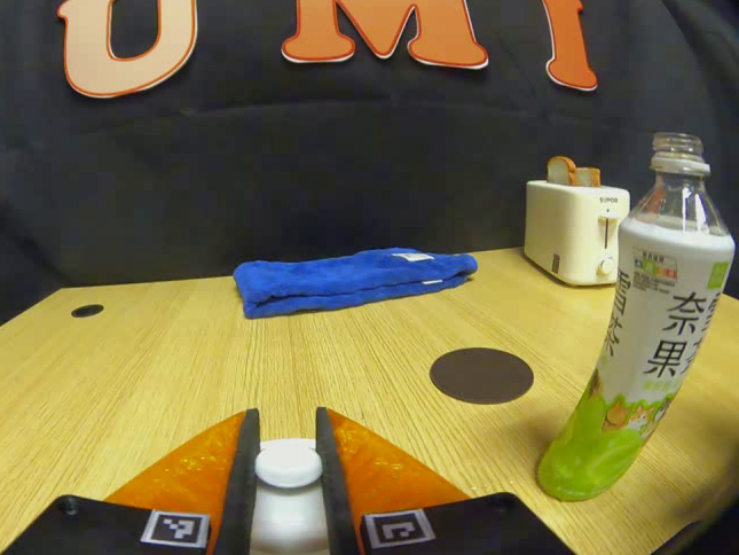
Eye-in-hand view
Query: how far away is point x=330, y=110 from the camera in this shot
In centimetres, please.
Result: The camera is 53.5 cm from point x=330, y=110.
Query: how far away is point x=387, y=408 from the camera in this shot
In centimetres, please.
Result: The camera is 30.5 cm from point x=387, y=408.
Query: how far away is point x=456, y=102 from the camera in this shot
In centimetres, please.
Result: The camera is 57.6 cm from point x=456, y=102.
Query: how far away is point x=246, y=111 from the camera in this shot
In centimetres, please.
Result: The camera is 51.6 cm from point x=246, y=111.
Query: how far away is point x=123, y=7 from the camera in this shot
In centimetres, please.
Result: The camera is 37.0 cm from point x=123, y=7.
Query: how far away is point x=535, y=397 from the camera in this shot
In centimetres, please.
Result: The camera is 30.0 cm from point x=535, y=397.
